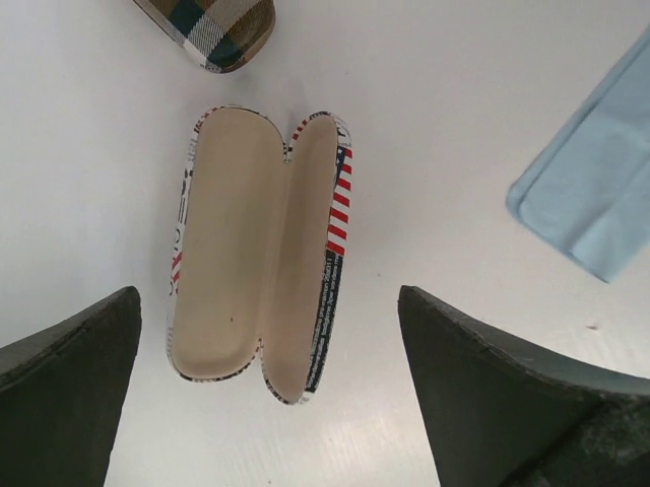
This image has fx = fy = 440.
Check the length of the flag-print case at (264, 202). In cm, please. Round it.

15

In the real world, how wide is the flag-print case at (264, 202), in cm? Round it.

9

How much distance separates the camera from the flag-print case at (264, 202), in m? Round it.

0.26

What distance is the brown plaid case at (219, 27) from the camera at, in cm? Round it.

25

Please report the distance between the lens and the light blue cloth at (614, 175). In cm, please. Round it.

23

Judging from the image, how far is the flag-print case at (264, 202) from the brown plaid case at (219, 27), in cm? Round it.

10

